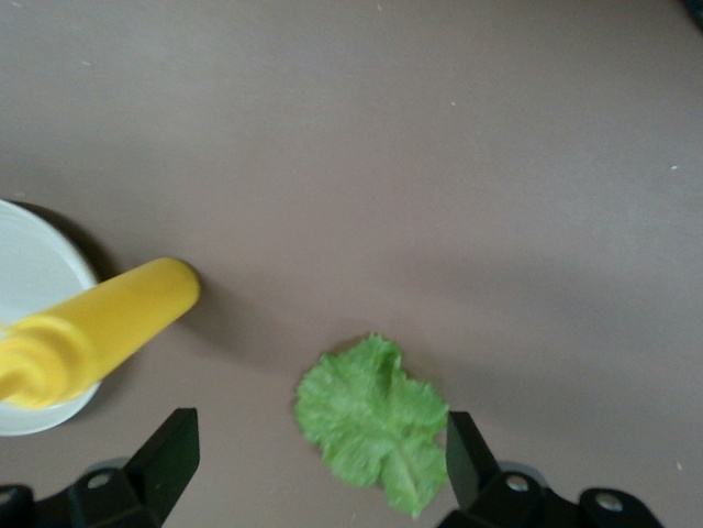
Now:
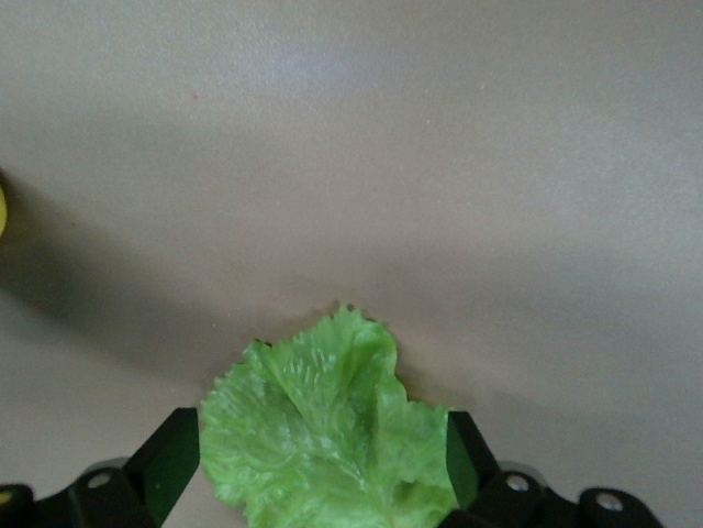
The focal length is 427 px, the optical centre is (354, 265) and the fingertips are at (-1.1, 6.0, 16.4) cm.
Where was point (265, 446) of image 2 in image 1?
[332, 409]
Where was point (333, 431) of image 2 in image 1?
[368, 399]
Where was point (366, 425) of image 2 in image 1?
[385, 394]
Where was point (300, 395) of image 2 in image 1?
[351, 380]
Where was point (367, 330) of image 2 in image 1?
[385, 345]
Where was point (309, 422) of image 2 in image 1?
[355, 395]
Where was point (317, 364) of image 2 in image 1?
[360, 364]
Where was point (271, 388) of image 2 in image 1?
[335, 378]
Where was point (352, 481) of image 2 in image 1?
[378, 426]
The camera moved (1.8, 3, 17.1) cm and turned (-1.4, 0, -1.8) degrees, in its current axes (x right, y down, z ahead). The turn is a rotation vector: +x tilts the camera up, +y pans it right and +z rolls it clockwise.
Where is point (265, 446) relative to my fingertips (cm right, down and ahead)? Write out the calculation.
Match in image 1: (332, 409)
Lens distortion: small
With the camera's turn undone = (332, 409) rotated by (1.4, 0, 1.8) degrees = (328, 397)
Parallax in x = 328 - 265 = 63 px
Pixels from centre = 328 - 354 = -26 px
Depth = (focal length × move right - pixels from centre × move ahead) / parallax = (427 × 1.8 - (-26) × 17.1) / 63 = (768.6 - (-444.6)) / 63 = 1213.2 / 63 = 19.3 cm
Right of the camera = (x - centre x) × depth / focal length = (265 - 354) × 19.3 / 427 = -4.0 cm
Down from the camera = (y - centre y) × depth / focal length = (446 - 265) × 19.3 / 427 = 8.2 cm
From the fingertips = (right, down, depth) - fingertips = (-4.0, 8.2, 19.3) - (-1.1, 6.0, 16.4) = (-2.9, 2.2, 2.9) cm
Is that point where the fingertips would close? no
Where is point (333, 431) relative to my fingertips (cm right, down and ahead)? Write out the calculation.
Match in image 1: (368, 399)
Lens distortion: small
With the camera's turn undone = (368, 399) rotated by (1.4, 0, 1.8) degrees = (364, 388)
Parallax in y = 388 - 431 = -43 px
Pixels from centre = 388 - 265 = 123 px
Depth = (focal length × move down - pixels from centre × move ahead) / parallax = (427 × 3 - 123 × 17.1) / (-43) = (1281 - 2103.3) / (-43) = -822.3 / (-43) = 19.1 cm
Right of the camera = (x - centre x) × depth / focal length = (333 - 354) × 19.1 / 427 = -0.9 cm
Down from the camera = (y - centre y) × depth / focal length = (431 - 265) × 19.1 / 427 = 7.4 cm
From the fingertips = (right, down, depth) - fingertips = (-0.9, 7.4, 19.1) - (-1.1, 6.0, 16.4) = (0.2, 1.4, 2.7) cm
Is that point where the fingertips would close? no
